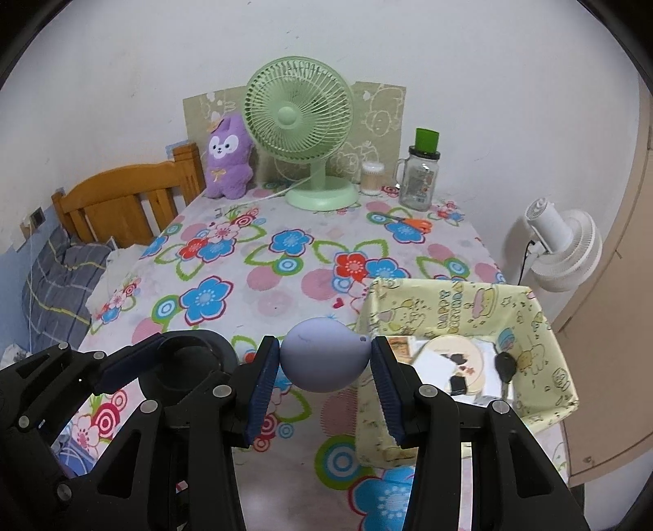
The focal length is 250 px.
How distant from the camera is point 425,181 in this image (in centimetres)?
48.2

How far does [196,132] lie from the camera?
1.822 ft

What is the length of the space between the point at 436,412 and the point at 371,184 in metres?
0.582

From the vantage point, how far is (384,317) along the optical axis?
25.1 cm

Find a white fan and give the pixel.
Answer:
[563, 245]

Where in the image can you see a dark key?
(505, 365)

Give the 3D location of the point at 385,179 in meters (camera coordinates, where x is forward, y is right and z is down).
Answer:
(0.628, 0.164, -0.272)

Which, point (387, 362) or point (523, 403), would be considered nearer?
point (387, 362)

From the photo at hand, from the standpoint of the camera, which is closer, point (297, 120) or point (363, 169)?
point (297, 120)

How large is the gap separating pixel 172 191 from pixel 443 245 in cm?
78.6

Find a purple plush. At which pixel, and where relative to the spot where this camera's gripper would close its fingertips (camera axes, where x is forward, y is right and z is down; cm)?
(226, 163), offset (39.8, -23.7, -31.6)

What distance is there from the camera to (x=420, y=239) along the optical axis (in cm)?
44.5

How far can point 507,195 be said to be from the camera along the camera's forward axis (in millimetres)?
596

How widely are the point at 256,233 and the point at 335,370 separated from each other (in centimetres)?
39.5

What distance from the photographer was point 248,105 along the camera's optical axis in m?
0.377

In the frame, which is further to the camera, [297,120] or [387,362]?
[297,120]

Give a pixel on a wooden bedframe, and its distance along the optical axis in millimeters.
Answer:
(126,204), 673 millimeters

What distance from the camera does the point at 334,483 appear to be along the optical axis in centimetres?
17.3

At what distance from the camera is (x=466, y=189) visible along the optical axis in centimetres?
61.2

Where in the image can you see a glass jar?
(420, 177)

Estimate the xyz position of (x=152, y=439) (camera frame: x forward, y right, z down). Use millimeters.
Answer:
(48, -49, 45)

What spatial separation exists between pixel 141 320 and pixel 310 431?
289 mm

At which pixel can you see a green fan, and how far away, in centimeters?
(300, 118), 35.7 centimeters
